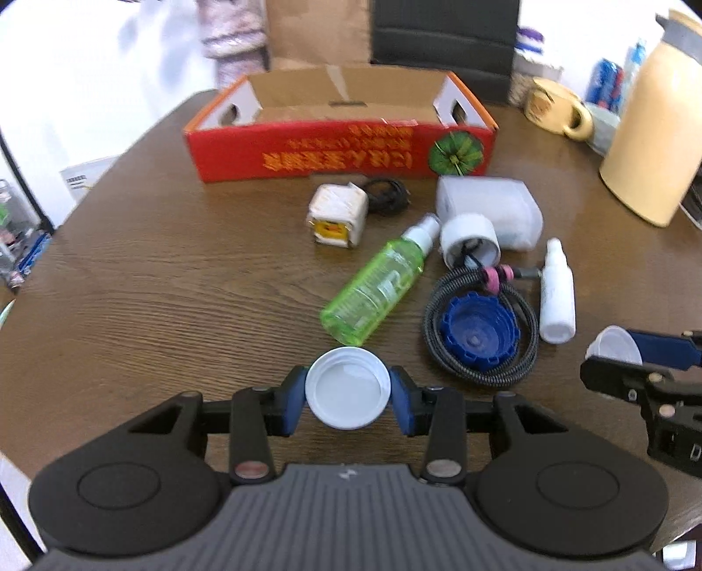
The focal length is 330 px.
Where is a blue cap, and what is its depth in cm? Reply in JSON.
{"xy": [478, 334], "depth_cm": 20.7}
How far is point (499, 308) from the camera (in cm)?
20.8
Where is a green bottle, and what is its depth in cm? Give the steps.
Position in the image: (373, 292)
Edges: (368, 261), (404, 295)
Span in pixels = √((404 − 368)² + (295 − 261)²) = 50 px
Real span ≈ 3.4 cm
Distance from the camera = focal length × real span ÷ span in pixels = 330 × 3.4 ÷ 50 = 22.4 cm
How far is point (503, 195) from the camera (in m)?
0.253
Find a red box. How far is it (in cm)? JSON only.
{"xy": [338, 149], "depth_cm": 30.8}
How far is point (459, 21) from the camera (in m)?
0.392
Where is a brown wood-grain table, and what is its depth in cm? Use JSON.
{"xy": [176, 272], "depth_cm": 26.4}
